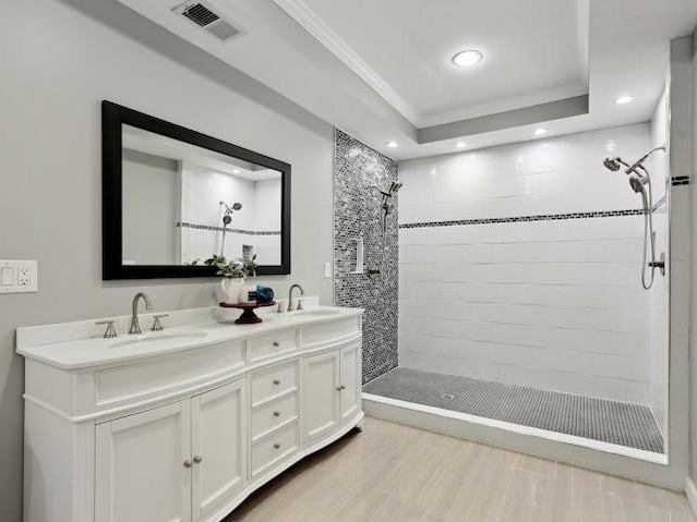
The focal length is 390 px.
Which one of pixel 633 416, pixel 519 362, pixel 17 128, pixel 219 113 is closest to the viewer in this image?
pixel 17 128

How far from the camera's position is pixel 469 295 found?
12.1ft

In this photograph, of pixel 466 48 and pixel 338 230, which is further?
pixel 338 230

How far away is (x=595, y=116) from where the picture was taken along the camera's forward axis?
2889 millimetres

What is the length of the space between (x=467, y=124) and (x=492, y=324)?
1.80 m

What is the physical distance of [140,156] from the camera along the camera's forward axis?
1828mm

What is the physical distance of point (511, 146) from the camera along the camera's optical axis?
139 inches

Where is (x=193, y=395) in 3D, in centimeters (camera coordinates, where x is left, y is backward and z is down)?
(62, -155, 53)

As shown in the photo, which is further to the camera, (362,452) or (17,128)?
(362,452)

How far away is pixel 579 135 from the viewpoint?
3235mm

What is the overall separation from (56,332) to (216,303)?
2.60 feet

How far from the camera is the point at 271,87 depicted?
2519 millimetres

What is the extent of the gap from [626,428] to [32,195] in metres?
3.48

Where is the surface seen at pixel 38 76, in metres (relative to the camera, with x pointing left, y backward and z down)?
(1.18, -1.49, -0.70)

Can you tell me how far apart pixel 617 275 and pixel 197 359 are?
314 cm

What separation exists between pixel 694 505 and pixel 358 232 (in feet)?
8.67

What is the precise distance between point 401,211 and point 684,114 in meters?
2.40

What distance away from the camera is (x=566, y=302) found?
3272 mm

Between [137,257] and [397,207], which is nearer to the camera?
[137,257]

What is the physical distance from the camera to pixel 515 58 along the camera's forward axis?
100 inches

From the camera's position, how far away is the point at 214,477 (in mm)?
1645

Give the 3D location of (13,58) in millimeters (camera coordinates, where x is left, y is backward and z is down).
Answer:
(1225, -1422, -742)

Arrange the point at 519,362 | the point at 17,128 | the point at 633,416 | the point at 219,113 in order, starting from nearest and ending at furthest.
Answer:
1. the point at 17,128
2. the point at 219,113
3. the point at 633,416
4. the point at 519,362
